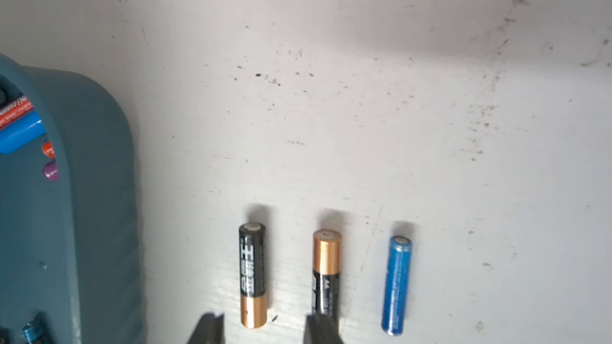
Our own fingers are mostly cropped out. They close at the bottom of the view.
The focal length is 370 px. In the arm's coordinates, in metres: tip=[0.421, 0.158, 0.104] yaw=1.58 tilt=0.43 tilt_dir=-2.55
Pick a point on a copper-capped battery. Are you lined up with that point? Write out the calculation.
Copper-capped battery: at (325, 239)
Where the gripper would land: (302, 209)
Offset right in the picture ≈ 0.013 m
Offset up in the picture ≈ -0.008 m
Picture right, in the arm's axes = (cos(yaw), sin(yaw)) = (cos(1.58), sin(1.58)) = (-0.009, 1.000)
Picture up, in the arm's axes = (-sin(yaw), cos(yaw)) = (-1.000, -0.009)
Move = offset right × picture right + offset up × picture up = 0.013 × (-0.009, 1.000) + (-0.008) × (-1.000, -0.009) = (0.008, 0.013) m
Target = tip + move = (0.421, 0.158) + (0.008, 0.013) = (0.429, 0.171) m
Distance to move = √(0.008² + 0.013²) = 0.015 m
Lined up (within 0.02 m)? 0.015 < 0.02, so yes
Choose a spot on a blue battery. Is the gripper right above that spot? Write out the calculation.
Blue battery: at (399, 264)
Where the gripper would land: (302, 209)
Offset right in the picture ≈ 0.046 m
Offset up in the picture ≈ -0.017 m
Picture right, in the arm's axes = (cos(yaw), sin(yaw)) = (cos(1.58), sin(1.58)) = (-0.009, 1.000)
Picture up, in the arm's axes = (-sin(yaw), cos(yaw)) = (-1.000, -0.009)
Move = offset right × picture right + offset up × picture up = 0.046 × (-0.009, 1.000) + (-0.017) × (-1.000, -0.009) = (0.017, 0.046) m
Target = tip + move = (0.421, 0.158) + (0.017, 0.046) = (0.438, 0.204) m
Distance to move = √(0.017² + 0.046²) = 0.049 m
Lined up (within 0.02 m)? 0.049 ≥ 0.02, so no
